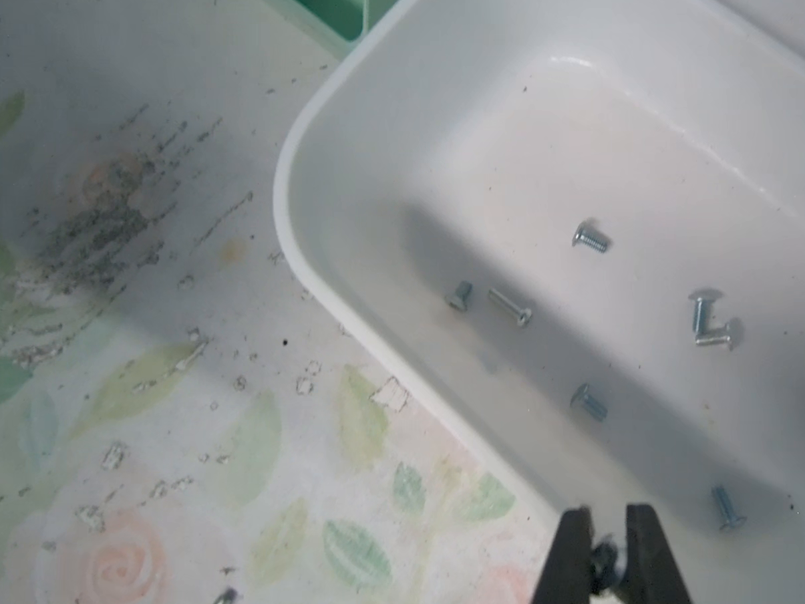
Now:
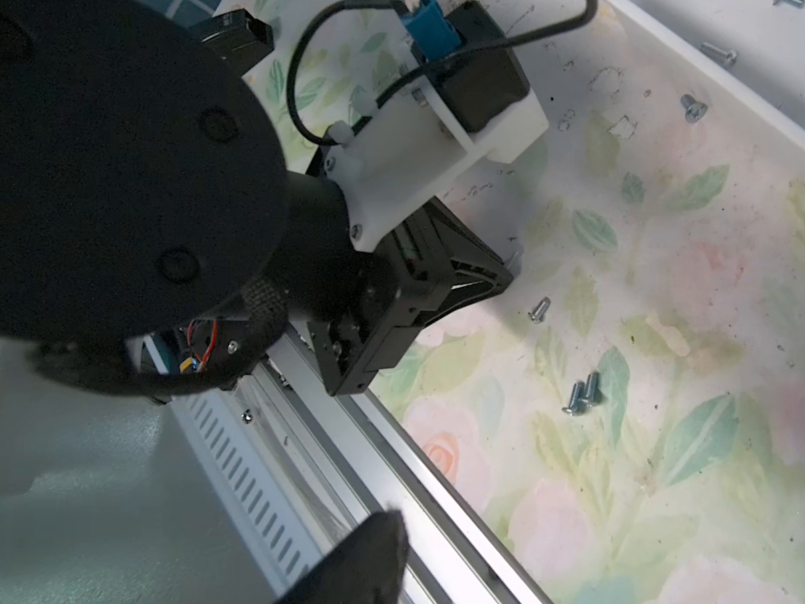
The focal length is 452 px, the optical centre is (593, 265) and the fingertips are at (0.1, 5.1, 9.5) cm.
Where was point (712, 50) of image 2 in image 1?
[501, 302]
